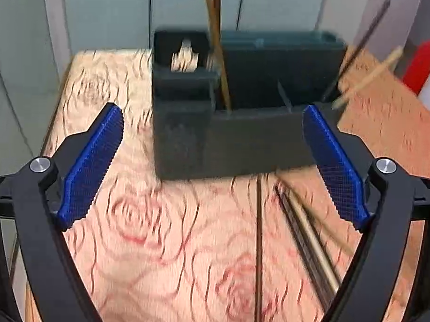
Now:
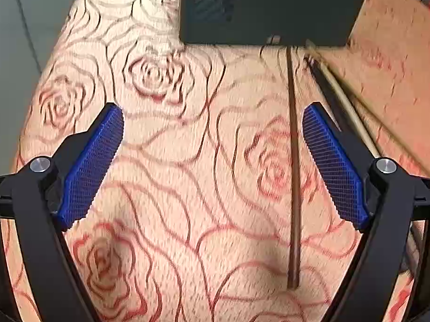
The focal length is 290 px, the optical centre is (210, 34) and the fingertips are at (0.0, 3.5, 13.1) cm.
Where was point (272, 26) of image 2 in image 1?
[242, 164]
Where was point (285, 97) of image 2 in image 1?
[253, 231]
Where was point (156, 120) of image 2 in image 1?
[140, 261]
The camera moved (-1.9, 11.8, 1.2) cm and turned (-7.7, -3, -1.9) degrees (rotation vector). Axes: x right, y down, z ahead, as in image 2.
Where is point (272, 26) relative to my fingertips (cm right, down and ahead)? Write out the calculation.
Same point in image 1: (242, 164)
Lens distortion: too large to triangulate
Depth by eye ≈ 31.2 cm
Right of the camera = (x - centre x) * depth / focal length = (272 - 210) * 31.2 / 290 = 6.7 cm
Down from the camera = (y - centre y) * depth / focal length = (26 - 34) * 31.2 / 290 = -0.9 cm
Offset = (right, down, depth) - fingertips = (6.7, -0.9, 31.2) - (0.0, 3.5, 13.1) = (6.7, -4.4, 18.1) cm
If I closed now, would that point be between the fingertips? no
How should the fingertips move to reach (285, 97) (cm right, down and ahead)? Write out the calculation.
Same point in image 1: (253, 231)
Lens distortion: too large to triangulate
Depth by eye ≈ 26.8 cm
Right of the camera ≈ 7.2 cm
Down from the camera ≈ 6.0 cm
Offset = (right, down, depth) - fingertips = (7.2, 6.0, 26.8) - (0.0, 3.5, 13.1) = (7.2, 2.5, 13.7) cm
If I closed now, would that point be between the fingertips? no
